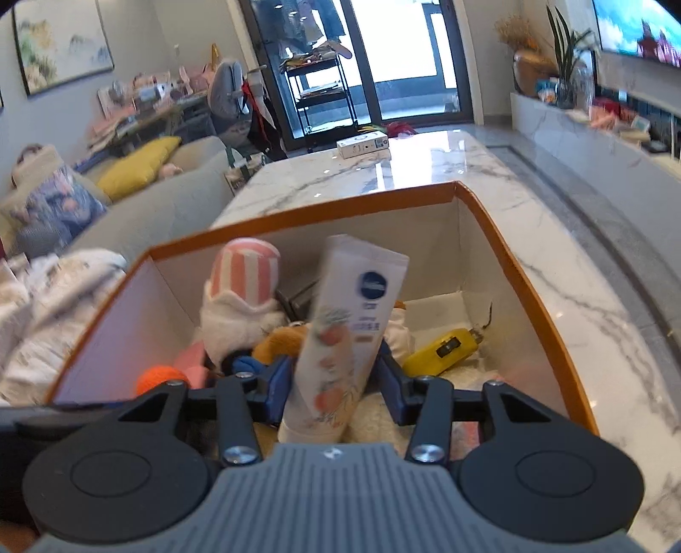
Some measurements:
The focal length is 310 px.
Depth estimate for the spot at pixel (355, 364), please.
I'd say 4.9 in.
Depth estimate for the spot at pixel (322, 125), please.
I'd say 95.1 in.
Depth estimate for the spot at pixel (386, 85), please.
I'd say 92.0 in.
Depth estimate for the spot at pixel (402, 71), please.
I'd say 88.4 in.
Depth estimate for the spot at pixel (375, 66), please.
I'd say 87.5 in.
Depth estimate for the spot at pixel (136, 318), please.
I'd say 9.8 in.
